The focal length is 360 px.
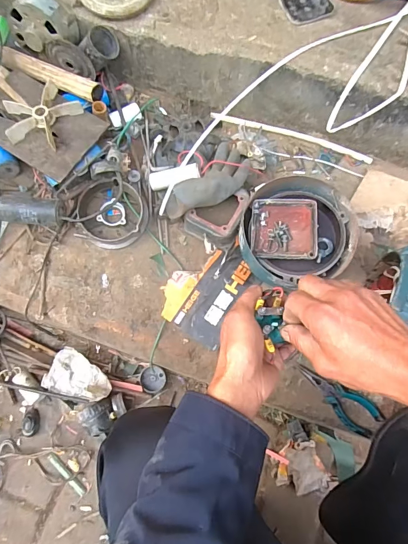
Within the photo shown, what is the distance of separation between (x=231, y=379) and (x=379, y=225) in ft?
1.683

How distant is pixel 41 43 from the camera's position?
27.02 inches

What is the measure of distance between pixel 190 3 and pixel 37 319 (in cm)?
66.0

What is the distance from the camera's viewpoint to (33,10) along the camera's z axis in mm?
650

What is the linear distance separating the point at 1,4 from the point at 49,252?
503 millimetres

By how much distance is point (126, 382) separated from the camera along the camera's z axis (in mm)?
771

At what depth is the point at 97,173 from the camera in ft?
2.181

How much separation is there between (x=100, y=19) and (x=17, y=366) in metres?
0.716

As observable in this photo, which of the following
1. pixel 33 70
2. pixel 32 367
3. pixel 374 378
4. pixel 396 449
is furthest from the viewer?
pixel 32 367

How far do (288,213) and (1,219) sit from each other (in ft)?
1.738

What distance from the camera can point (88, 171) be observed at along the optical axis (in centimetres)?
67.6

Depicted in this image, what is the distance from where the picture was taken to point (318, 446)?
29.85 inches

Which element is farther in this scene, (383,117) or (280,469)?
(280,469)

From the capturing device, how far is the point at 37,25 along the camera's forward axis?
66.6cm

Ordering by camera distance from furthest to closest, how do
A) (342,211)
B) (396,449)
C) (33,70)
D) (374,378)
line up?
(33,70) > (342,211) > (396,449) > (374,378)

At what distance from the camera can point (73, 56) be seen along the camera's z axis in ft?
2.244

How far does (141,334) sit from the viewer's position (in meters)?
0.679

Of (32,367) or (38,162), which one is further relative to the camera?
(32,367)

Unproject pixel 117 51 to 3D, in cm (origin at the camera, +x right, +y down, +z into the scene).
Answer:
(-16.9, -43.2, 71.2)

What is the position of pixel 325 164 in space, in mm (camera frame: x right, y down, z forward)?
(256, -225, 763)

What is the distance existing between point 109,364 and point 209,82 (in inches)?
24.61

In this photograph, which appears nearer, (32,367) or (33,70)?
(33,70)

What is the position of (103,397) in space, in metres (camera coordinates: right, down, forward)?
(-0.202, 0.252, 0.730)
